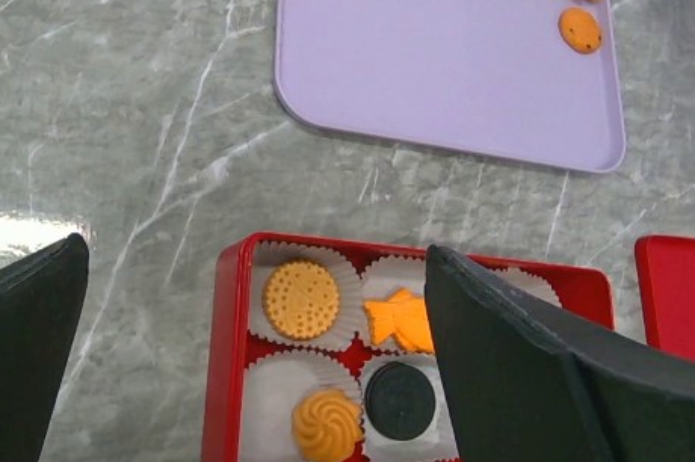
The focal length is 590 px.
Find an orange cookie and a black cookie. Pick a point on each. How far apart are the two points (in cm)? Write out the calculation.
Orange cookie: at (301, 295), depth ≈ 36.1 cm
Black cookie: at (398, 396), depth ≈ 36.7 cm
Offset across the image ≈ 8.8 cm
Depth offset = 36.7 − 36.1 = 0.6 cm
Total distance = √(offset across the image² + depth offset²) = √(8.8² + 0.6²) = 8.8 cm
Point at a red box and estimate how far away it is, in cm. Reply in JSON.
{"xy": [583, 287], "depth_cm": 39.2}
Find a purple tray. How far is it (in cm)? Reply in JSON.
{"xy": [416, 38], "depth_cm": 45.3}
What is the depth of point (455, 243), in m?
0.424
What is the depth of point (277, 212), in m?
0.385
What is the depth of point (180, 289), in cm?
35.4
